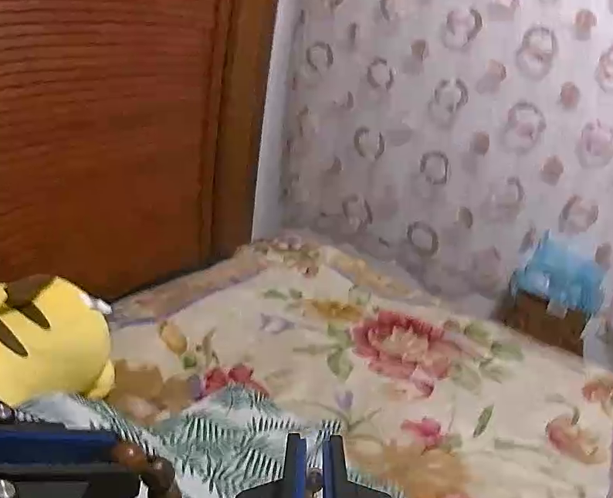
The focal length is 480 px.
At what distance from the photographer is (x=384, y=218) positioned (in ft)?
7.034

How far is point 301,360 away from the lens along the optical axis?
100.8 centimetres

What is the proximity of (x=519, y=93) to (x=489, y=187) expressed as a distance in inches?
16.49

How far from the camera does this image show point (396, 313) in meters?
1.259

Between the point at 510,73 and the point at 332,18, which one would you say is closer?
the point at 510,73

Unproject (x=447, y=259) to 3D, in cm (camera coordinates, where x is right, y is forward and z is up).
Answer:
(61.6, 203.2, -3.6)

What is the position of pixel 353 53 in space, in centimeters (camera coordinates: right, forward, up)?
(20.2, 201.1, 88.7)

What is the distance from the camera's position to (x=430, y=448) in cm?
79.4

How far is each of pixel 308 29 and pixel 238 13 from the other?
98.8cm

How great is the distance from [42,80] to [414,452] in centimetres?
101.5

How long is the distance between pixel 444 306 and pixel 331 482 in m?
1.285

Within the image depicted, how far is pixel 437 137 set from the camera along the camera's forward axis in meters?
1.924

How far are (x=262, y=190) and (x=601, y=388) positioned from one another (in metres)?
1.854

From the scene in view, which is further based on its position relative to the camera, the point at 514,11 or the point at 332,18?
the point at 332,18

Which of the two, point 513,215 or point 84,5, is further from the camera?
point 513,215

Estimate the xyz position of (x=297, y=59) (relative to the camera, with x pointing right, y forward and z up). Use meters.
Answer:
(-0.044, 2.159, 0.913)

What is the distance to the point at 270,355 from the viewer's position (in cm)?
101.2

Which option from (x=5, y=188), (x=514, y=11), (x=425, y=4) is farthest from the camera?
(x=425, y=4)

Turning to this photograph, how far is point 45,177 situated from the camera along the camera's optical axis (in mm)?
889

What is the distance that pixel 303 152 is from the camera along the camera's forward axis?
89.52 inches

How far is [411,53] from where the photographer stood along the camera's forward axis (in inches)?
74.17

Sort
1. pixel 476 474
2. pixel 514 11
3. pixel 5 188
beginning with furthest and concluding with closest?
1. pixel 514 11
2. pixel 5 188
3. pixel 476 474

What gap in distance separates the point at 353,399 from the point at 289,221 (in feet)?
5.183
